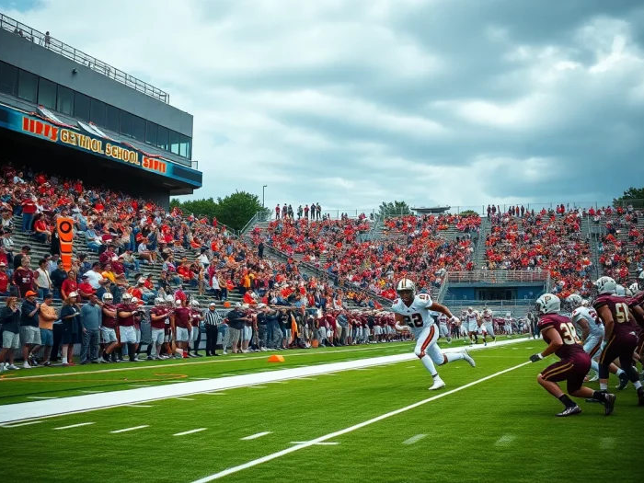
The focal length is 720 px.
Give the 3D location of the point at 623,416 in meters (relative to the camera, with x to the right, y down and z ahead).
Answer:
(3.85, 2.24, 9.22)

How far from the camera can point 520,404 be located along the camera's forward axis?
34.7ft

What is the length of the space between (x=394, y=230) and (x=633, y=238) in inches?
734

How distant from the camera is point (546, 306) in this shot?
30.6 ft

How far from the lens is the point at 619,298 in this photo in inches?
412

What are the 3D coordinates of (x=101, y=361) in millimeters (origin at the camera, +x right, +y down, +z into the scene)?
(-5753, 3123, 18759)

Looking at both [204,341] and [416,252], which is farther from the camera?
[416,252]

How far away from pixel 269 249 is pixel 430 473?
147 ft

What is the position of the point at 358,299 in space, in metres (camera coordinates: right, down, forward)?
(2.27, 3.63, 45.01)

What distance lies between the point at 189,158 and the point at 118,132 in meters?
6.90

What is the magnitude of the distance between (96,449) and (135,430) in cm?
117

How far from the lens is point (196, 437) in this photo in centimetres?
771

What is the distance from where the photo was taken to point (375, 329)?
38855 millimetres

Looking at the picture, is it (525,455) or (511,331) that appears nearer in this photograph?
(525,455)

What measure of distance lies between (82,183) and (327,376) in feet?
75.3

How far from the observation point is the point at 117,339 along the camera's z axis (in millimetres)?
19541

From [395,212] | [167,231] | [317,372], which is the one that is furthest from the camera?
[395,212]

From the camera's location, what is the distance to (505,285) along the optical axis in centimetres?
5371

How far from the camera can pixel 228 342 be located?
83.4 feet

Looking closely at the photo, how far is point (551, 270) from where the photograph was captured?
173 ft

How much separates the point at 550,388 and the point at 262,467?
14.8 feet

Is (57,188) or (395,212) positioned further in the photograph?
(395,212)

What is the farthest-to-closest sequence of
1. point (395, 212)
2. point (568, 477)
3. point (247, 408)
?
point (395, 212)
point (247, 408)
point (568, 477)
